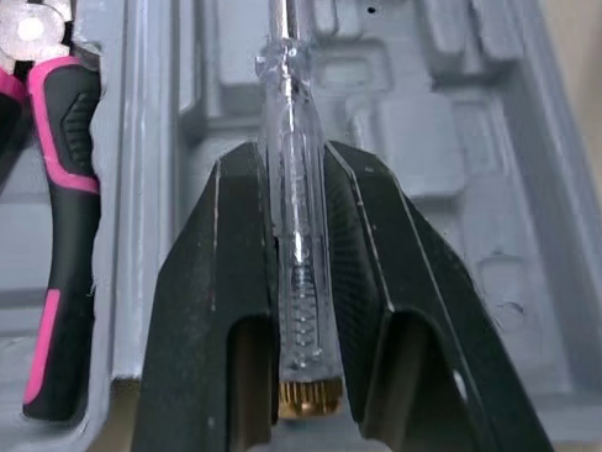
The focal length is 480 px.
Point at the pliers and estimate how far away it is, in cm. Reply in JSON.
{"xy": [28, 62], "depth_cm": 14.1}
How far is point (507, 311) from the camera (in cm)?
13.2
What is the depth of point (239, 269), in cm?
6.1
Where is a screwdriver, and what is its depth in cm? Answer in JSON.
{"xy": [292, 140], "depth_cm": 9.3}
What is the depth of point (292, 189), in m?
0.088
